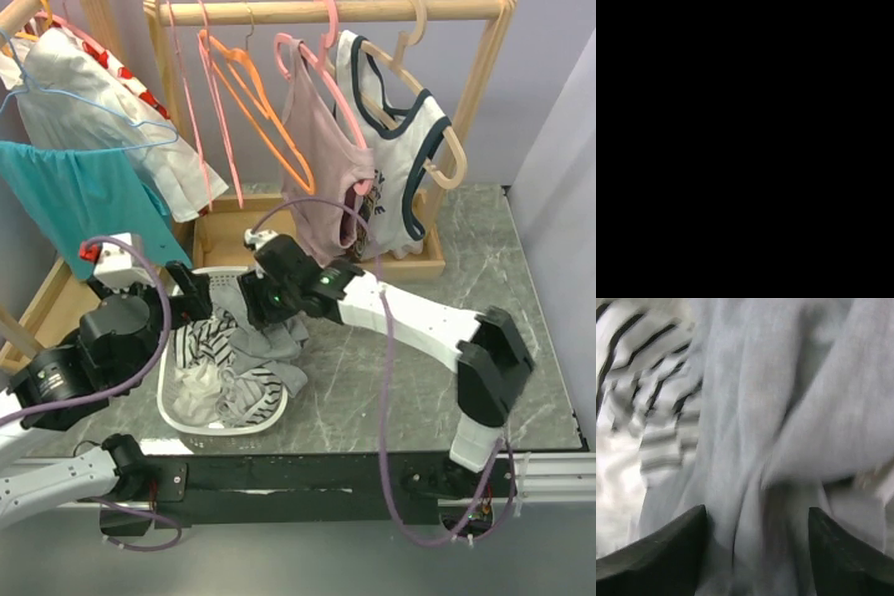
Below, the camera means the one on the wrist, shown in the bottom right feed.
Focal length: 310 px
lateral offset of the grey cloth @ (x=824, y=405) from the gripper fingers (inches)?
right: 1.1 inches
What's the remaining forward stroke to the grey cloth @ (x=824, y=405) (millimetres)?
14 millimetres
